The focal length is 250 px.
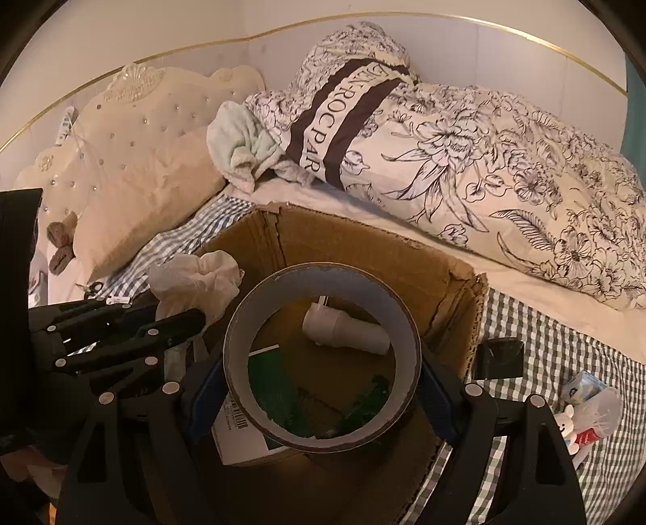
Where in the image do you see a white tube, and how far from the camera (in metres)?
(347, 329), 0.258 metres

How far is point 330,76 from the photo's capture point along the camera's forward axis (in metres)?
0.391

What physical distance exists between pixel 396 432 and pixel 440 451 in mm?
126

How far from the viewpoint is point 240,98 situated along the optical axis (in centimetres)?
115.6

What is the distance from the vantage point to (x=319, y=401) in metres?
0.238

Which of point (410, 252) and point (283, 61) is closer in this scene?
point (410, 252)

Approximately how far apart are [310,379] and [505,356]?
0.229m

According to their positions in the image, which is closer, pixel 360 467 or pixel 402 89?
pixel 360 467

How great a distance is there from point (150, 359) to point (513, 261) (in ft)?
1.523

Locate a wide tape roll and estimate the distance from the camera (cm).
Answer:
(321, 360), 27.2 cm

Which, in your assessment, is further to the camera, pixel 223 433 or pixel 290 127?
pixel 290 127

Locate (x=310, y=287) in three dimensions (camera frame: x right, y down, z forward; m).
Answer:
(-0.006, 0.008, 0.120)

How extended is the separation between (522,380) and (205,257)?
37.9 centimetres

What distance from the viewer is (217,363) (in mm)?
87

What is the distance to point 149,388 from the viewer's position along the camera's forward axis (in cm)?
8.5

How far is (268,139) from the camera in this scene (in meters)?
0.535

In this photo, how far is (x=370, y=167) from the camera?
376 millimetres

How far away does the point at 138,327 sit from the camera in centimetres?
13.0

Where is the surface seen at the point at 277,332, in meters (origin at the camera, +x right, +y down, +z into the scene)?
(-0.056, 0.077, 0.303)

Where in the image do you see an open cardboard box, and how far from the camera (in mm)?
[355,246], 218 mm
